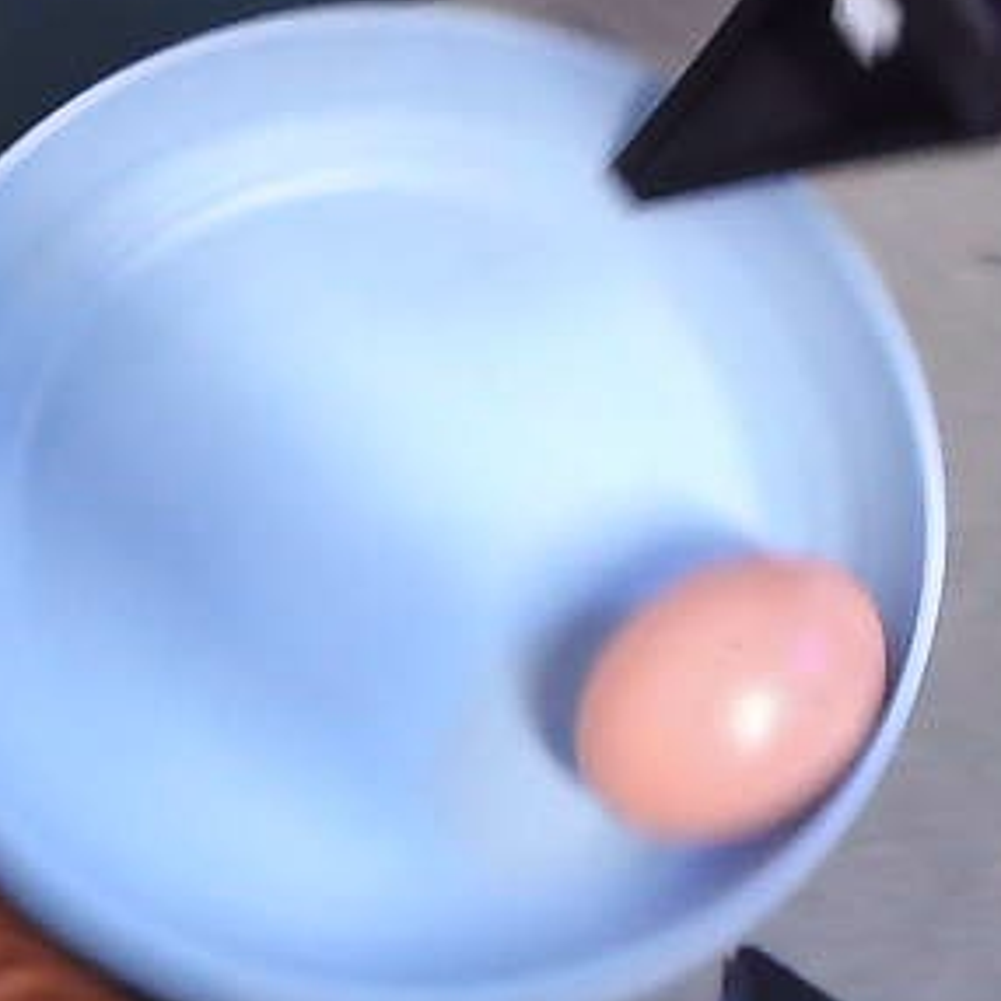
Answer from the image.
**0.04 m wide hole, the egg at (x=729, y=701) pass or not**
nope

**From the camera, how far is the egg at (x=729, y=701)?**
309 mm, roughly.

